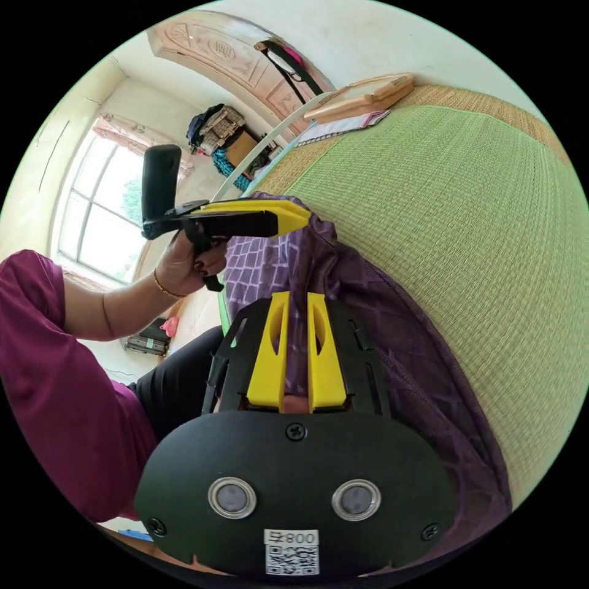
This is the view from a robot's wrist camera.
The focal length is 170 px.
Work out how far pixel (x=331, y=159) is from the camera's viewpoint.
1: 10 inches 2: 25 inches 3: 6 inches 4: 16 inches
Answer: 4
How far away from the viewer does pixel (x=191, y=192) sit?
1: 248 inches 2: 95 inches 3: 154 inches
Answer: 2
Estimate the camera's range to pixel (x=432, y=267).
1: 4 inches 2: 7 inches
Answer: 2
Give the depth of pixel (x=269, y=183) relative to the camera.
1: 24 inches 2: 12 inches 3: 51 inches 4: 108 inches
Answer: 1
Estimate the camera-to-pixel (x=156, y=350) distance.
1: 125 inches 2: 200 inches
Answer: 1
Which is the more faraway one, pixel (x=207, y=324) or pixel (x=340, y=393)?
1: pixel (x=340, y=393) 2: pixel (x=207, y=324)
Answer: 2
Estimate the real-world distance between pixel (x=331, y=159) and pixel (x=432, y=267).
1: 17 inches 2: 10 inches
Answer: 1
